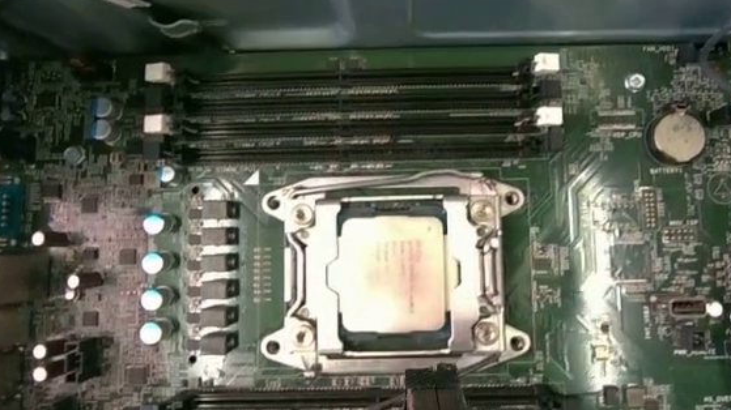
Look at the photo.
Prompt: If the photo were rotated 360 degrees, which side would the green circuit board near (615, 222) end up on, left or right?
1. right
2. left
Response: 1.

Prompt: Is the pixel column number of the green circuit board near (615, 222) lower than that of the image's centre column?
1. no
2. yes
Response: 1.

